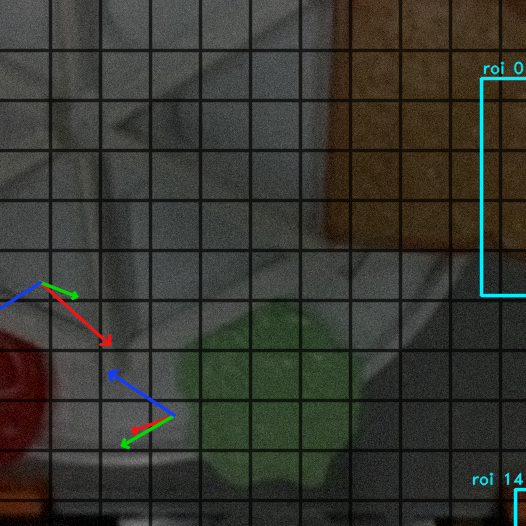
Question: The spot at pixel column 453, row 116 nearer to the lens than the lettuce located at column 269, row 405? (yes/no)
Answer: yes

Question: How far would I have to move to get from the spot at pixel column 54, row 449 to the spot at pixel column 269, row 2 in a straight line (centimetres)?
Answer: about 18.4 centimetres

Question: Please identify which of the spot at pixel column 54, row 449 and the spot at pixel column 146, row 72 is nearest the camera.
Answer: the spot at pixel column 146, row 72

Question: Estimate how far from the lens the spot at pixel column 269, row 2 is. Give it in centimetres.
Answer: about 19.1 centimetres

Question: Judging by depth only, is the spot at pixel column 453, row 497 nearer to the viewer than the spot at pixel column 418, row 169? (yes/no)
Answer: no

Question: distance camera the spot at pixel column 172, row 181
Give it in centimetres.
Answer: about 20.9 centimetres

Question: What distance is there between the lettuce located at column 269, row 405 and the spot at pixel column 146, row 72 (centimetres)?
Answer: about 12.6 centimetres

